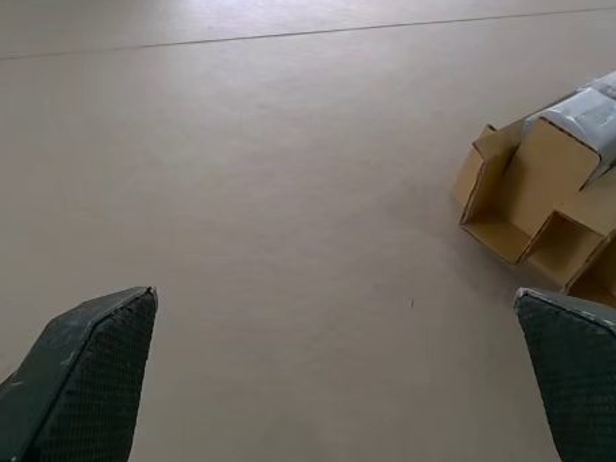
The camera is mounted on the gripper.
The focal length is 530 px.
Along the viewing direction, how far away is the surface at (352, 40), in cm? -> Around 30.3cm.
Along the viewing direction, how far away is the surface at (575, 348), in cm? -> Around 8.2cm.
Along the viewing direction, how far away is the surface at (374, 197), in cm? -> Around 20.9cm.
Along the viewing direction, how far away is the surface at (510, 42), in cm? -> Around 34.8cm.
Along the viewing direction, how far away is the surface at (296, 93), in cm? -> Around 25.0cm.
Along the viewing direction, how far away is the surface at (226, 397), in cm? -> Around 13.1cm.
